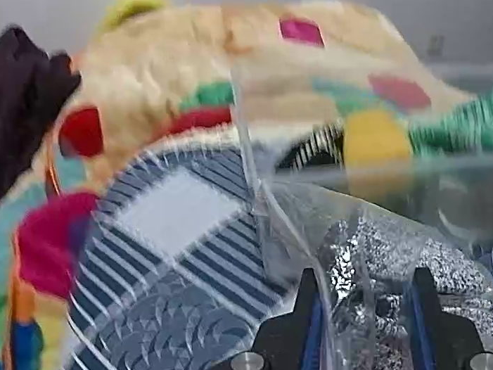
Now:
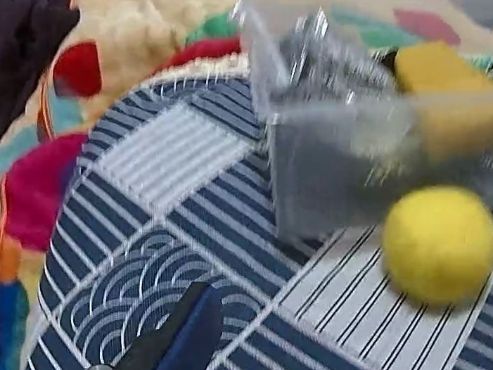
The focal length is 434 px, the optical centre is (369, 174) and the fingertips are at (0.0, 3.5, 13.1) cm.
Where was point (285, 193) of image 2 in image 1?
[269, 240]
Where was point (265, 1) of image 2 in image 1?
[251, 71]
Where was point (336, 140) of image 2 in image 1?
[306, 198]
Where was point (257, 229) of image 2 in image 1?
[249, 271]
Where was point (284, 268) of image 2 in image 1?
[270, 300]
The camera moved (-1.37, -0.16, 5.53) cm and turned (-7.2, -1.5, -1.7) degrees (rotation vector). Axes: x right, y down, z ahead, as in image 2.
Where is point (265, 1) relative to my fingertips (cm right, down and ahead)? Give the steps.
In image 1: (251, 71)
Lens distortion: too large to triangulate
Estimated depth ≈ 26.6 cm
Right of the camera ≈ -6.9 cm
Down from the camera ≈ -11.5 cm
Offset = (right, down, depth) - fingertips = (-6.9, -11.5, 26.6) - (0.0, 3.5, 13.1) = (-6.9, -15.0, 13.5) cm
Between the fingers? no
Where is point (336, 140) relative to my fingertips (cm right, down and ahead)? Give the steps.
In image 1: (306, 198)
Lens distortion: too large to triangulate
Estimated depth ≈ 15.9 cm
Right of the camera = (x - centre x) * depth / focal length = (336 - 369) * 15.9 / 434 = -1.2 cm
Down from the camera = (y - centre y) * depth / focal length = (140 - 174) * 15.9 / 434 = -1.2 cm
Offset = (right, down, depth) - fingertips = (-1.2, -1.2, 15.9) - (0.0, 3.5, 13.1) = (-1.2, -4.7, 2.8) cm
Between the fingers? no
